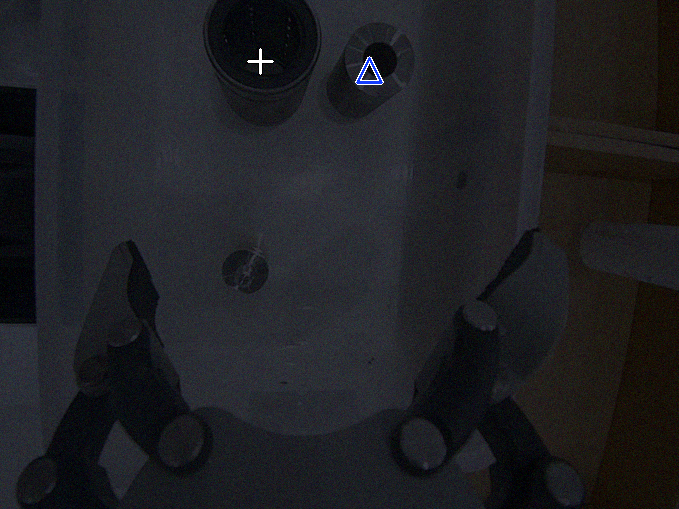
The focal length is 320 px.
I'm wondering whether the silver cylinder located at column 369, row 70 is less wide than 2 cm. nope
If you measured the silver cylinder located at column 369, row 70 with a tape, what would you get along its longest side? 5.7 cm
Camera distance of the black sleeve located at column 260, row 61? 19.6 cm
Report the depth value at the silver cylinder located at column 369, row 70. 17.4 cm
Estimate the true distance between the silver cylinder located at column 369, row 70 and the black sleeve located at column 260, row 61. 6.8 cm
